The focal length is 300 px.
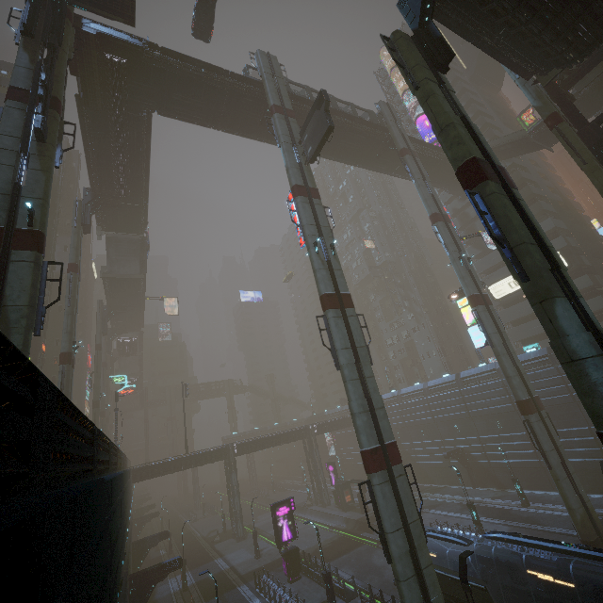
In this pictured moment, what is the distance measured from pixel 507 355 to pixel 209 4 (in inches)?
1531

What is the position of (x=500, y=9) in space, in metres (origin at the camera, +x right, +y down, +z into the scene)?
(9.67, -14.15, 14.62)

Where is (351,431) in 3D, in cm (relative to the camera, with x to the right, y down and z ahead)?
(1032, 2652, 6172)

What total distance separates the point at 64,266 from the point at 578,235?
83105mm

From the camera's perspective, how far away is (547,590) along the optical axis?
1258 centimetres

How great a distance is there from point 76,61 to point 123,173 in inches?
431

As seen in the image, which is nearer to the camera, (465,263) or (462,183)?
(462,183)

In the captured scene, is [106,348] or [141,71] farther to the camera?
[106,348]

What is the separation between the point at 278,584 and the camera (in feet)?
79.8

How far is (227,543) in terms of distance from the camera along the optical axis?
40.7 metres

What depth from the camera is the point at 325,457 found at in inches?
2773

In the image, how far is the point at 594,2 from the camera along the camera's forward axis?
49.2 ft

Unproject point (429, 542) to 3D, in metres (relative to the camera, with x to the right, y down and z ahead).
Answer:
(8.42, 15.87, 19.88)

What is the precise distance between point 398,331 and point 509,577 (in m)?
56.2

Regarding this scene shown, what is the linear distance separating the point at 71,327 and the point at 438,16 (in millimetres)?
34750

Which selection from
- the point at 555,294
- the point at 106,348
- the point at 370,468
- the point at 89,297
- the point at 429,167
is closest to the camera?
the point at 555,294

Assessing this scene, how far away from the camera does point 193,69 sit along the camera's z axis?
2578 cm

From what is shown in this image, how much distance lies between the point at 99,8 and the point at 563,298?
103 feet

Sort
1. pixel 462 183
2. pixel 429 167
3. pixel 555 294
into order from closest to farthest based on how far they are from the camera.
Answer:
pixel 555 294, pixel 462 183, pixel 429 167

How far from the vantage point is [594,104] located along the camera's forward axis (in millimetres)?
34688

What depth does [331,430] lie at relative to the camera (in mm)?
52219

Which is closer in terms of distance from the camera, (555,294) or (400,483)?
(555,294)

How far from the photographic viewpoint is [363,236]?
259ft
